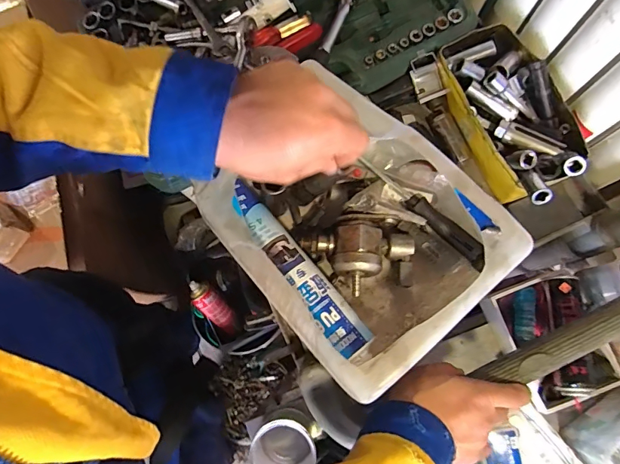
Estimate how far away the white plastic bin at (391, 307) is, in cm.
40.0
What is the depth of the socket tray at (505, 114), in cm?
58.4
